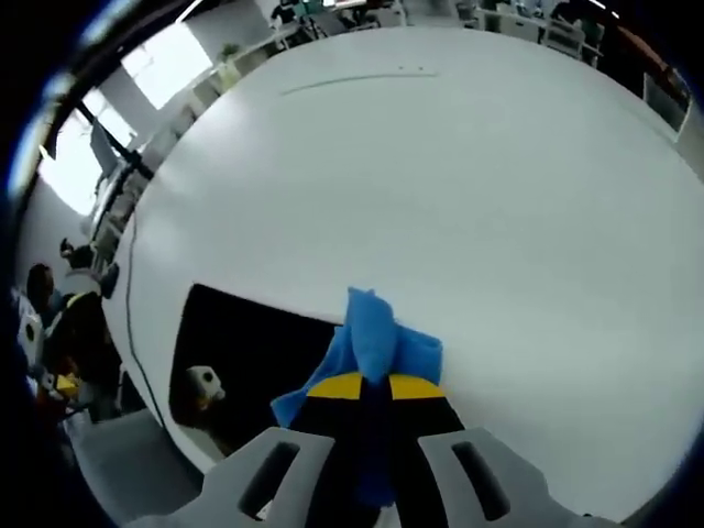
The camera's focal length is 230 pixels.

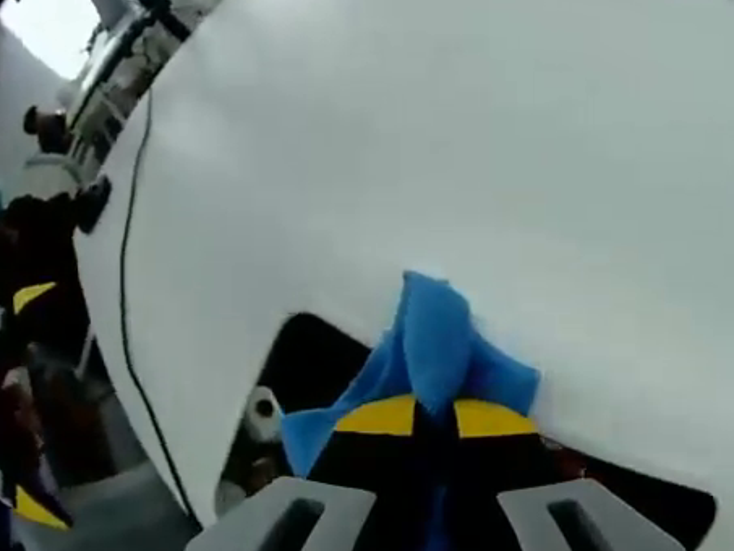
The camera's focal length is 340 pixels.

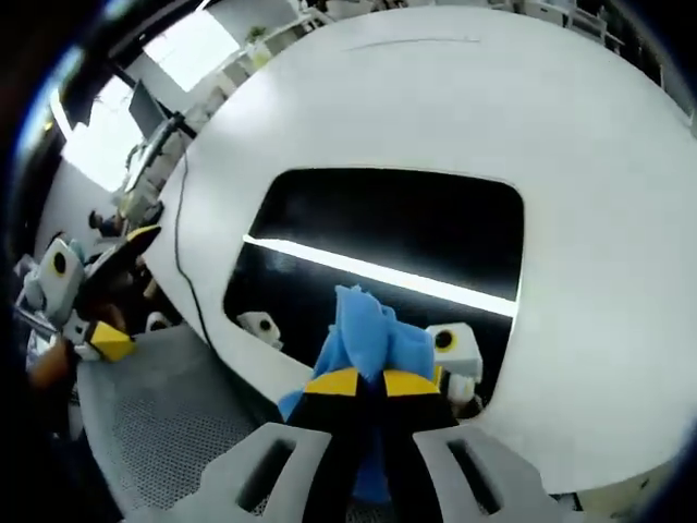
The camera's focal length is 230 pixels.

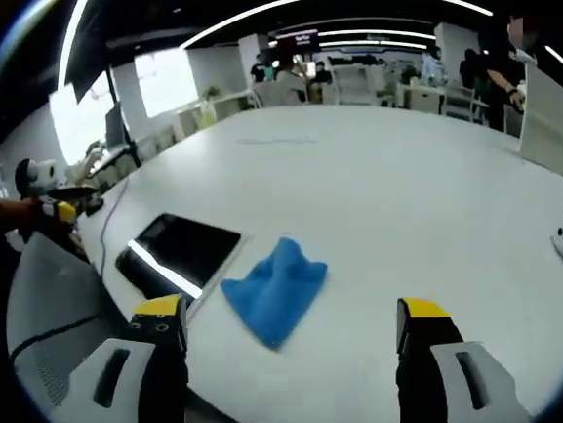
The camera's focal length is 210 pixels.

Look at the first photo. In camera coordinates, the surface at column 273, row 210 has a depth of 20 cm.
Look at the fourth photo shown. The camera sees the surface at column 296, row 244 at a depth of 24 cm.
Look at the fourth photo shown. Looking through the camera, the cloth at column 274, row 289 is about 20 cm away.
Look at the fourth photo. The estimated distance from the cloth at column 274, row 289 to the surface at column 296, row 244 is 6 cm.
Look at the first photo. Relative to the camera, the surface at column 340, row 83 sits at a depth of 30 cm.
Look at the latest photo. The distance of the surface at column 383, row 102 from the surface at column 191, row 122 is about 383 cm.
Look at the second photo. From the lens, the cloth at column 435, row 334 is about 11 cm away.
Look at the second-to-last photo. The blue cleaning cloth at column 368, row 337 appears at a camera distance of 11 cm.
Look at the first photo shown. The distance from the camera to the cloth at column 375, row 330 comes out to 11 cm.
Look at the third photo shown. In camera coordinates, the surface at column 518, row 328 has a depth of 11 cm.
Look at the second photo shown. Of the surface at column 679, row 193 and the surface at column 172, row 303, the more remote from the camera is the surface at column 172, row 303.
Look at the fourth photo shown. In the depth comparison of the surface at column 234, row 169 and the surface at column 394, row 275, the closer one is the surface at column 394, row 275.
